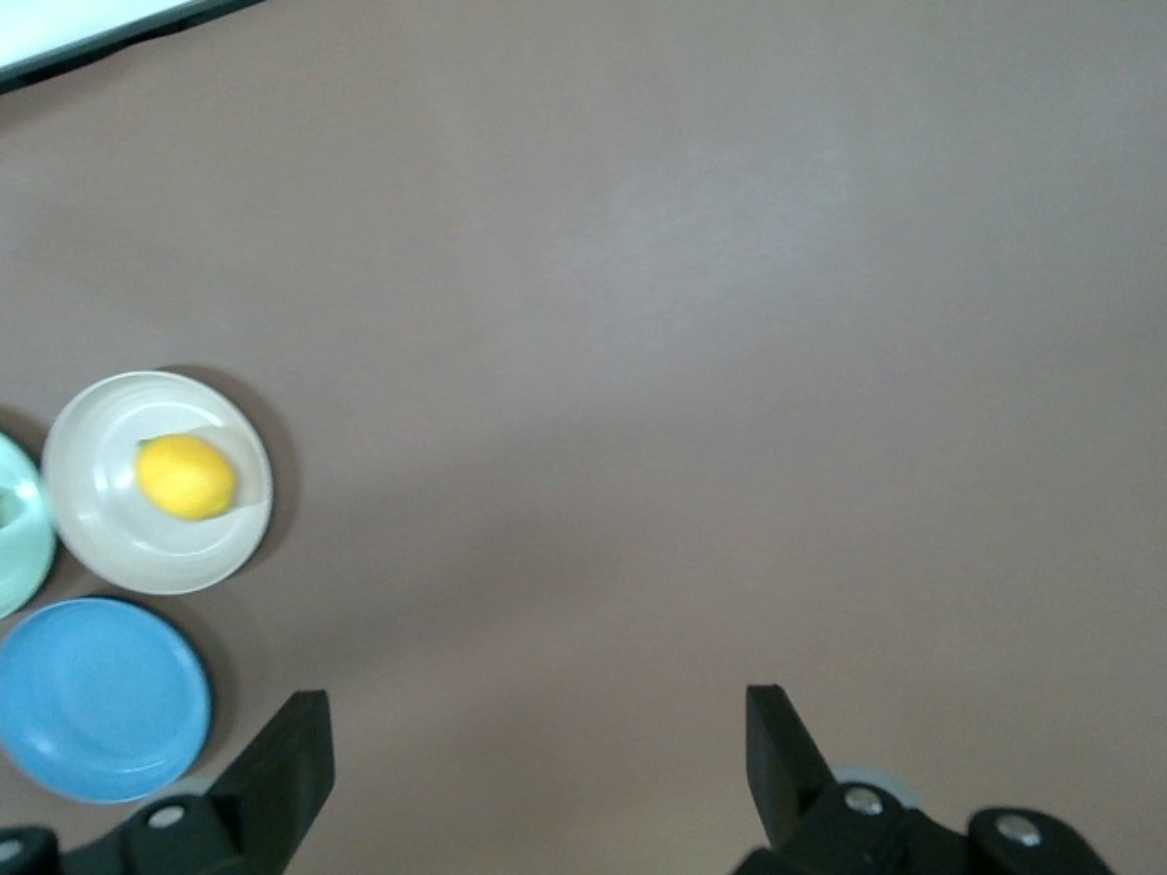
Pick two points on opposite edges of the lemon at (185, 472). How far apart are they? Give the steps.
Physical size ≈ 7.0 cm
Edges: (185, 434), (185, 518)
Apparent size = 518 - 434 = 84 px
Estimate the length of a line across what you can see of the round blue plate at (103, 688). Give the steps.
Physical size ≈ 18.3 cm
Edges: (105, 600), (105, 802)
Apparent size = 802 - 600 = 202 px
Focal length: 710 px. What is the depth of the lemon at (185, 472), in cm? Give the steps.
Distance = focal length * physical size / apparent size = 710 * 7.0 / 84 = 59.2 cm
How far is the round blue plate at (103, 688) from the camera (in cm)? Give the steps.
Distance = focal length * physical size / apparent size = 710 * 18.3 / 202 = 64.3 cm
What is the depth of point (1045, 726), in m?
0.622
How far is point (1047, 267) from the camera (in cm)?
58.1
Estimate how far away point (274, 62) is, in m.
0.578
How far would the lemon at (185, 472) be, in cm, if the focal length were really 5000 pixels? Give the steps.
Distance = focal length * physical size / apparent size = 5000 * 7.0 / 84 = 416.7 cm
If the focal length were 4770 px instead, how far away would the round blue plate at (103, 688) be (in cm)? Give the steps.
Distance = focal length * physical size / apparent size = 4770 * 18.3 / 202 = 432.1 cm
